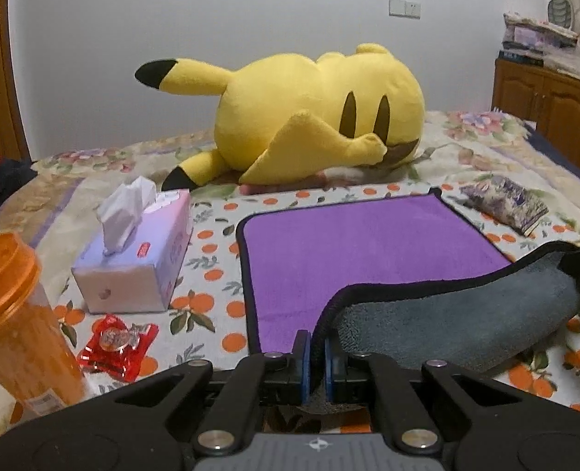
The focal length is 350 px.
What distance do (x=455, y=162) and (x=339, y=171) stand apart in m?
0.27

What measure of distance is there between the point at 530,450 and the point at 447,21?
1.94 meters

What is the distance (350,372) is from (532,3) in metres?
2.33

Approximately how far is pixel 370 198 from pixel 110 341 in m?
0.39

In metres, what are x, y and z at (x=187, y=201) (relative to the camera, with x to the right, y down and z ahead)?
(-0.122, -0.041, 0.397)

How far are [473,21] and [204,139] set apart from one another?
1.60 m

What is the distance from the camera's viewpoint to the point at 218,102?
1513 millimetres

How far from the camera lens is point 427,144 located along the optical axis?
750 mm

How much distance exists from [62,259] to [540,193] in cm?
81.5

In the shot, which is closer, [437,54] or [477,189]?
[477,189]

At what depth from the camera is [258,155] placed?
55.2cm

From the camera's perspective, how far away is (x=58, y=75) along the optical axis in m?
1.27

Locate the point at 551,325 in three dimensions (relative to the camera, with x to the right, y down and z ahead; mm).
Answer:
(205, 68, 207)

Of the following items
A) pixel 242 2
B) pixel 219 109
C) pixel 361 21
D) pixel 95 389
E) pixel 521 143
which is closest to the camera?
pixel 95 389

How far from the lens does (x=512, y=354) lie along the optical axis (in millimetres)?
200

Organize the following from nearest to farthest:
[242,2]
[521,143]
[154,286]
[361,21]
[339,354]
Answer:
[339,354] → [154,286] → [521,143] → [242,2] → [361,21]

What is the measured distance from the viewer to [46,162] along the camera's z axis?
0.71 metres

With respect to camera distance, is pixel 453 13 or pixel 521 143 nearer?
pixel 521 143

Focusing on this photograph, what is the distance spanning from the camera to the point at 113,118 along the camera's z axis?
1457 millimetres

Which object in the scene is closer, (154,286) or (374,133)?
(154,286)

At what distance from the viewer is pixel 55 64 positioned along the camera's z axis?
1243 millimetres

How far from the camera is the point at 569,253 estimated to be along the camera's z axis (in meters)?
0.22

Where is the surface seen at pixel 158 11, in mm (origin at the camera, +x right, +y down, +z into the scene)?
(-614, -1020, 1238)
